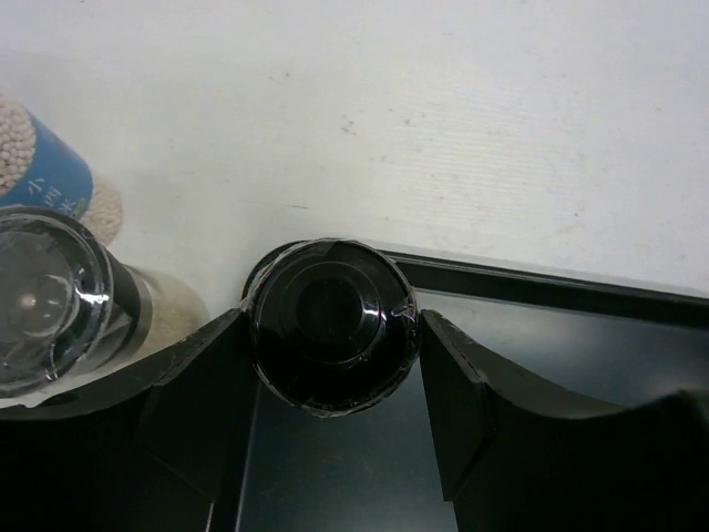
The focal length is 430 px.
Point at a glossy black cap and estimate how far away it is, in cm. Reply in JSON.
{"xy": [330, 305], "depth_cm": 13.3}
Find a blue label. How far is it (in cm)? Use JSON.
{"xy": [58, 182], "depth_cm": 21.0}
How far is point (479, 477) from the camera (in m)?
0.083
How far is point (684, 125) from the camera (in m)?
0.320
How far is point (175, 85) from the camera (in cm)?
29.9
